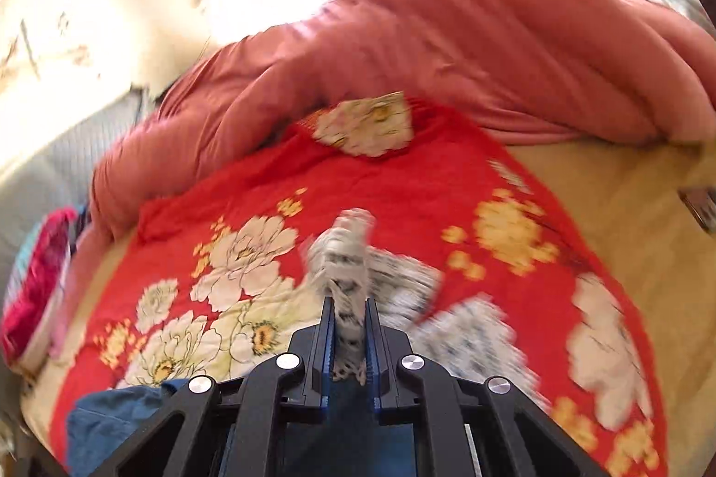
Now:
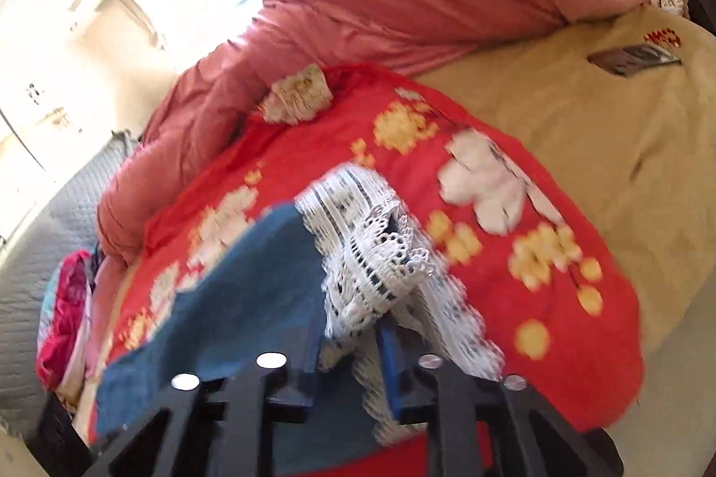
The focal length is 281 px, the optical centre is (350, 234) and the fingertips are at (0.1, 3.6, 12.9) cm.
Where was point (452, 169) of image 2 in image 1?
[582, 339]
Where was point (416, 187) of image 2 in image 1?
[542, 349]
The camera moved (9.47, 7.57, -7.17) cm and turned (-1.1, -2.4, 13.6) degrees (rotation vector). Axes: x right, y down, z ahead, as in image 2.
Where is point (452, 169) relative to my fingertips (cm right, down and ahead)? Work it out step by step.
Match in image 1: (582, 339)
Lens distortion: too large to triangulate
Depth by eye ≈ 19.4 cm
Right of the camera ≈ 7.5 cm
Down from the camera ≈ -4.8 cm
From the fingertips = (right, down, depth) - fingertips = (7.5, -4.8, 19.4) - (0.1, 3.6, 12.9) = (7.4, -8.4, 6.5) cm
Between the fingers? no
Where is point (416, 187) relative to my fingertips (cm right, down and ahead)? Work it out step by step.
Match in image 1: (542, 349)
Lens distortion: too large to triangulate
Depth by eye ≈ 20.8 cm
Right of the camera ≈ 5.0 cm
Down from the camera ≈ -3.6 cm
From the fingertips = (right, down, depth) - fingertips = (5.0, -3.6, 20.8) - (0.1, 3.6, 12.9) = (4.9, -7.2, 7.9) cm
Between the fingers? no
